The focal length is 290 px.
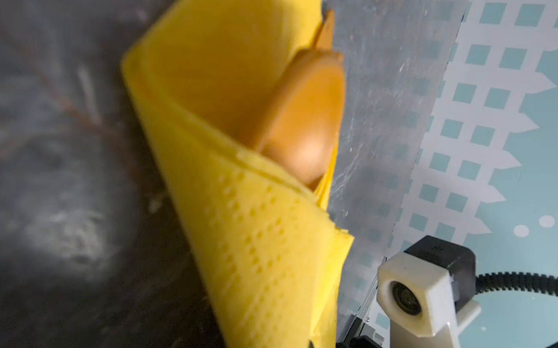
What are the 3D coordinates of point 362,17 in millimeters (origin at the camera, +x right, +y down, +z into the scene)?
(29, -51, 104)

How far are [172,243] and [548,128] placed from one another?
2.051ft

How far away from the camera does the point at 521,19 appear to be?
0.479m

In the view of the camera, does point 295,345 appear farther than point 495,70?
No

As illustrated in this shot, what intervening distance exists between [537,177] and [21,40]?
2.124 feet

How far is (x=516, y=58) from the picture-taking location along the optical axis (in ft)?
1.594

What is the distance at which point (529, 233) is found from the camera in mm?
493

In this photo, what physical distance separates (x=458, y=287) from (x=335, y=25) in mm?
136

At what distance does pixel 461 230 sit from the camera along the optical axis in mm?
544

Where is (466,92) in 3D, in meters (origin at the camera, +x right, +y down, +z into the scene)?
(0.335, -0.135, 0.524)

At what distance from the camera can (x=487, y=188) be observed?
1.701ft

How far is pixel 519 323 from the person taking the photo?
0.509m

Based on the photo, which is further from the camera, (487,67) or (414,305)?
(487,67)

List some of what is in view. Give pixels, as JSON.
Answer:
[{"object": "round-bowled orange-yellow plastic spoon", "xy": [304, 115]}]

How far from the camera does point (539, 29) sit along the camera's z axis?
18.47 inches

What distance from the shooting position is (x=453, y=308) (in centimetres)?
14.1

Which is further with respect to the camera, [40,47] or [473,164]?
[473,164]

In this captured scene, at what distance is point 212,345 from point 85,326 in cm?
4.3
